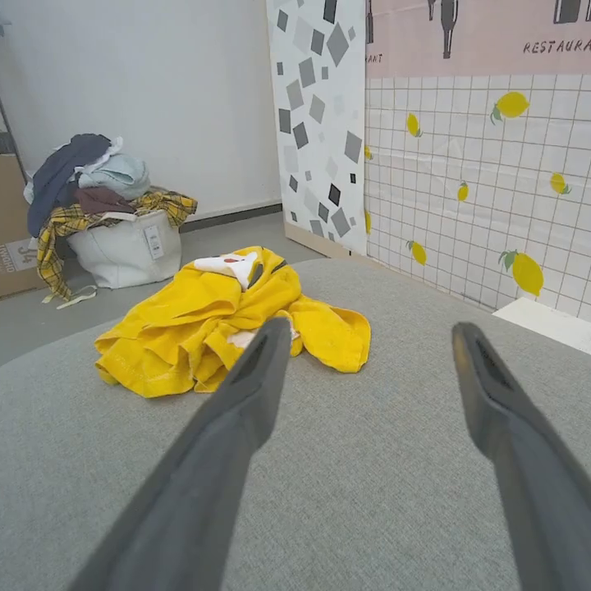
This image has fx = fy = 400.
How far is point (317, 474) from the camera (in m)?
0.261
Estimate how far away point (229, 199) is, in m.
1.911
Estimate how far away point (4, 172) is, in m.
1.177
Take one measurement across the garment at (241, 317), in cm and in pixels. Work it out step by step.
True size ~ 23.0 cm
Endpoints: (98, 337), (331, 306)
Size in the image = sqrt((331 - 98)**2 + (337 - 306)**2) = 235 px
